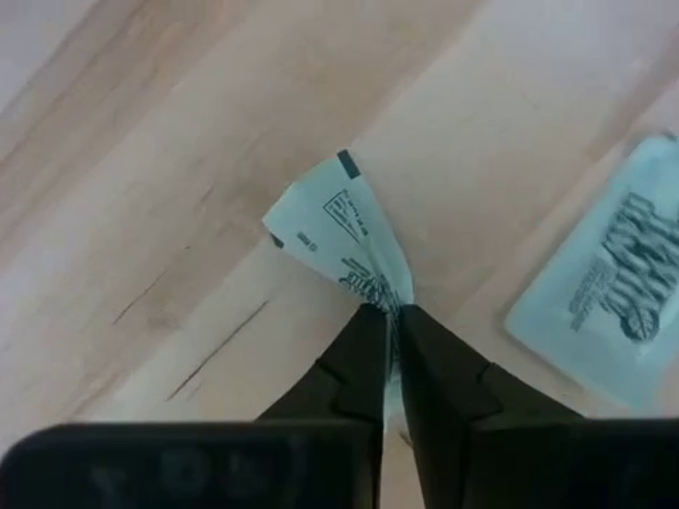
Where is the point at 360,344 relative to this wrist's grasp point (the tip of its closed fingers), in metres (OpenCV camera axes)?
(-0.010, -0.003, -0.026)

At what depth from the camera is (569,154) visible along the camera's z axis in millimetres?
98

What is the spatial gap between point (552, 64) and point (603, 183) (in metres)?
0.028

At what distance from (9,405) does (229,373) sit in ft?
0.175

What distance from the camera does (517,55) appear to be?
10.0cm

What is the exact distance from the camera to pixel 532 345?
9.8 centimetres

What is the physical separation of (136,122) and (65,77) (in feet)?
0.069

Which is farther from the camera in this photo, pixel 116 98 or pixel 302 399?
pixel 116 98

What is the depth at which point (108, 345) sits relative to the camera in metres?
0.107

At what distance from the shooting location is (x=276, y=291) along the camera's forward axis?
0.104 metres

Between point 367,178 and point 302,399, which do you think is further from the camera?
point 367,178

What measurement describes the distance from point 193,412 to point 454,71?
96 mm

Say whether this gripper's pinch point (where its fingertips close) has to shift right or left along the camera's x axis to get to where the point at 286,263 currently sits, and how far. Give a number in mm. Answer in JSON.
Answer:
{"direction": "left", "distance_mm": 26}

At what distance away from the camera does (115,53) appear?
4.31 inches

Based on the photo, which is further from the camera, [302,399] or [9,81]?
[9,81]

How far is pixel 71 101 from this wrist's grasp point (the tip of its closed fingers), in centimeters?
9.5

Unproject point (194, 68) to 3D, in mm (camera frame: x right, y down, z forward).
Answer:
(-33, -43, 107)

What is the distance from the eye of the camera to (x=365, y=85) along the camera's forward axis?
0.103 meters

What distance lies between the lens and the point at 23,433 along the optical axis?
0.355 feet

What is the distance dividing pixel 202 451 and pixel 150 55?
4.01 inches

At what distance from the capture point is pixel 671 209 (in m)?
0.096

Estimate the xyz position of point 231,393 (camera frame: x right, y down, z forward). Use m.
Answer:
(-0.024, 0.031, 0.104)

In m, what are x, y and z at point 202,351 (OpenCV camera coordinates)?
(-0.031, 0.022, 0.105)

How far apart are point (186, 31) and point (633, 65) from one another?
0.101 meters
